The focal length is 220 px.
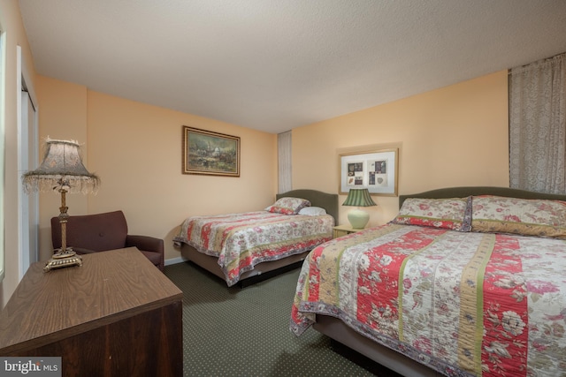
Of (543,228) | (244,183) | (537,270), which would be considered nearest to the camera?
(537,270)

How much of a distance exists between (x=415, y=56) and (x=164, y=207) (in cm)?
364

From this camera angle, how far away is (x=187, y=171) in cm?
359

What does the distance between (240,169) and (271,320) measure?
2.86m

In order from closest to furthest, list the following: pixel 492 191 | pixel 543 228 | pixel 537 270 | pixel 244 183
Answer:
pixel 537 270
pixel 543 228
pixel 492 191
pixel 244 183

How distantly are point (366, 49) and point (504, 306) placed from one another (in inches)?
80.5

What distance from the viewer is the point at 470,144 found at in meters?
2.58

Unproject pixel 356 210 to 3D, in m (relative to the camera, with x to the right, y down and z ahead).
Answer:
(1.06, 0.32, 3.20)

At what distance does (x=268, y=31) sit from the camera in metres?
1.77

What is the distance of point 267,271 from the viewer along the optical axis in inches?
111

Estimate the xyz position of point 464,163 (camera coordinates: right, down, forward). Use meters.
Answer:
(2.13, -0.29, 2.62)

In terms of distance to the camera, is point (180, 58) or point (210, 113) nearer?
point (180, 58)

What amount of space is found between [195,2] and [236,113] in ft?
6.94

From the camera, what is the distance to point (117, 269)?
1.11m

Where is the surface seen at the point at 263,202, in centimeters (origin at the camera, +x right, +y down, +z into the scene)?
(-42, 30, 470)

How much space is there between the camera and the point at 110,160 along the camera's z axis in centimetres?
296

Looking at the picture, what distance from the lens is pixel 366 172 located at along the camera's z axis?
3.43 metres

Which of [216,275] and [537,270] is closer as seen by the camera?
[537,270]

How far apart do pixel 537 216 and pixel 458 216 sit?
52 cm

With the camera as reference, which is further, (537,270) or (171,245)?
(171,245)

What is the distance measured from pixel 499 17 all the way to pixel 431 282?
6.44 feet

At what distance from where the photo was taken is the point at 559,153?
2088 mm

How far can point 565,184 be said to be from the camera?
6.82 ft
